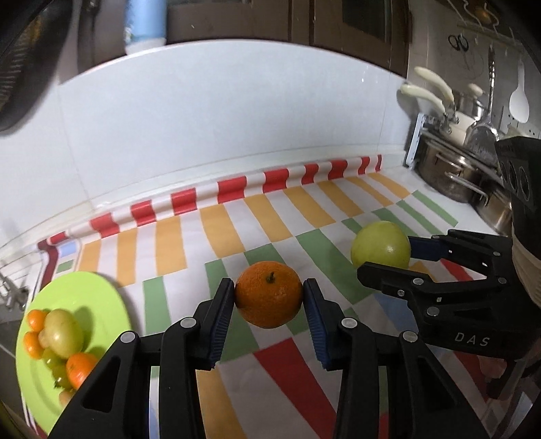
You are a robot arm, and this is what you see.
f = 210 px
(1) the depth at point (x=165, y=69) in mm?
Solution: 190 millimeters
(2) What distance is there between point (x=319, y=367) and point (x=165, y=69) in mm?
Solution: 363 millimeters
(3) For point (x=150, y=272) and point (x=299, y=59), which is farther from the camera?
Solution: point (x=299, y=59)
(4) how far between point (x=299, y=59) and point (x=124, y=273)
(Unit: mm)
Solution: 388 millimeters
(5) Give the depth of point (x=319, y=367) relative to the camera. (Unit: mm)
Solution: 141 millimeters
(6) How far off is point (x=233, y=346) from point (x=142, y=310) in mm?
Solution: 104 millimeters
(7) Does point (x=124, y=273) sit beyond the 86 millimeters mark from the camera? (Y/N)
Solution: Y
